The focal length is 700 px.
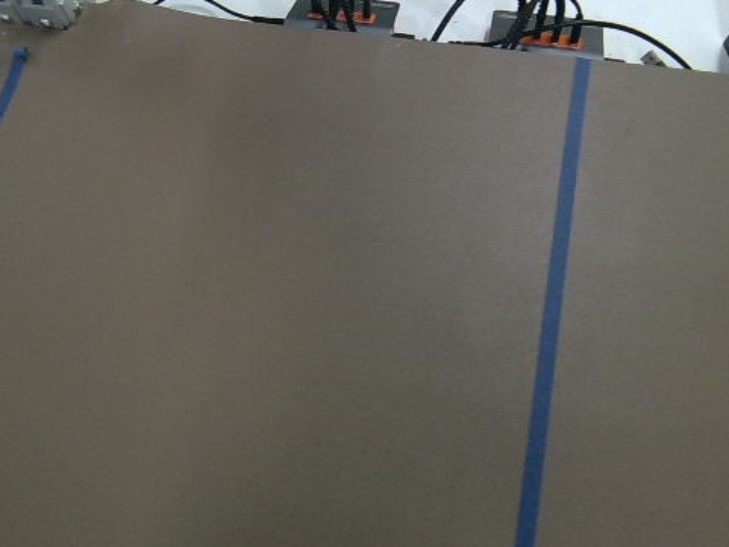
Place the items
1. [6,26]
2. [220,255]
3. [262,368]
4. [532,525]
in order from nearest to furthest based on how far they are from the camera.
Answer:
[532,525]
[262,368]
[220,255]
[6,26]

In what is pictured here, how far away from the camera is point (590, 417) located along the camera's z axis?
0.401 metres

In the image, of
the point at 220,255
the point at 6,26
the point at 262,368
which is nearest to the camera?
the point at 262,368

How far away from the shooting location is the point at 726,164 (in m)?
0.454

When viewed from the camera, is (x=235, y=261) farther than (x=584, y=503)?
Yes

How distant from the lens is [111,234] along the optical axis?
450 mm

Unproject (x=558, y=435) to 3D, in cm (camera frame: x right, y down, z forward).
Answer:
(10.7, 9.0, 39.8)

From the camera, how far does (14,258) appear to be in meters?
0.446

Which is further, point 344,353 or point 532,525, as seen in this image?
point 344,353

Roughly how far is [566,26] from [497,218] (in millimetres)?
217

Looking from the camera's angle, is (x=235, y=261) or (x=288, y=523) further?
(x=235, y=261)

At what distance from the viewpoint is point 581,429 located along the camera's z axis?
1.308 ft

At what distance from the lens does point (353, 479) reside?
39.2 cm

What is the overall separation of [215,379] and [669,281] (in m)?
0.276

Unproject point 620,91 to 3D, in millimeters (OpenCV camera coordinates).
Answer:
(171, -122, 476)

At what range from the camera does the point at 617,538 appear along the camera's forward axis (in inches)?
14.91

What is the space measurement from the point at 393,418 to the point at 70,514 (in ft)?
0.623

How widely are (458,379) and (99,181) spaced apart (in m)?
0.271

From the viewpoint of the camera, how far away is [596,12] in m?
0.630

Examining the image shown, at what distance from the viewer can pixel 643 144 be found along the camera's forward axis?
462 millimetres

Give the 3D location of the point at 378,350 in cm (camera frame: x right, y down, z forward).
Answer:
(0.8, 4.6, 41.8)

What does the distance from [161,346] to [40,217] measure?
0.129 m

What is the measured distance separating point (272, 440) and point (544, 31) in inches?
15.50
